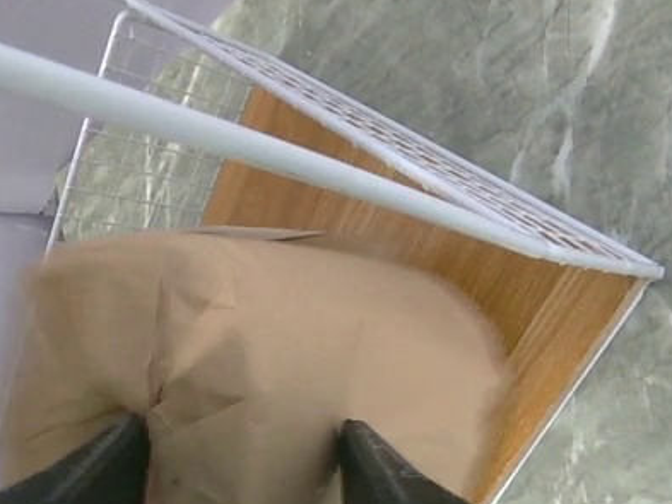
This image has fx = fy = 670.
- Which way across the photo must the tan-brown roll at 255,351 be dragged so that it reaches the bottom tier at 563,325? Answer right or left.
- Right
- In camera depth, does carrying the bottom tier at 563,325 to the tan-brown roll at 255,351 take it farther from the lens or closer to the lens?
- Closer
